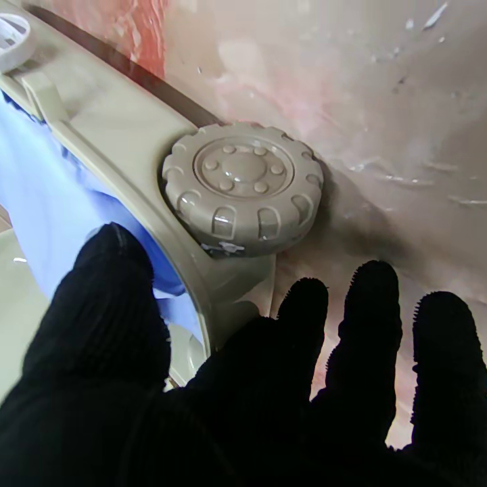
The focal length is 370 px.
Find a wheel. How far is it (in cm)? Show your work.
Pixel: (243, 185)
Opposite edges: (166, 195), (321, 185)
Span in pixels = √((321 - 166)² + (195 - 185)²) = 155 px
Real span ≈ 5.1 cm
Distance = focal length × real span / span in pixels = 370 × 5.1 / 155 = 12.2 cm
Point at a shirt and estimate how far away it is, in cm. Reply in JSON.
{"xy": [30, 175], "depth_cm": 15.1}
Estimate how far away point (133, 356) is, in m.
0.067
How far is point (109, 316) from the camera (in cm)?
6.9
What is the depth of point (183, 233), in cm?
10.7
